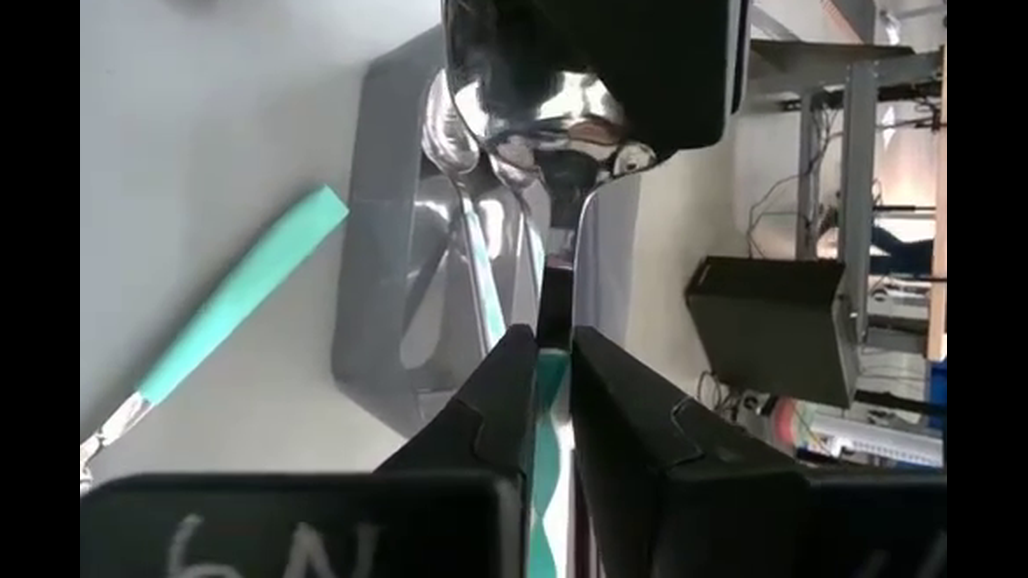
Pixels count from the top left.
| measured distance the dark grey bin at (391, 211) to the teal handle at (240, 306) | 7.2 centimeters. |
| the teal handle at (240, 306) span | 10.7 centimeters. |
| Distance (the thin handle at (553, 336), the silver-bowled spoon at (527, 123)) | 3.9 centimeters. |
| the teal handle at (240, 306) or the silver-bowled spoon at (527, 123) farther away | The teal handle. |
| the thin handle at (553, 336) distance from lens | 10.5 centimeters. |
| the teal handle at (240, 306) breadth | 1.6 centimeters. |
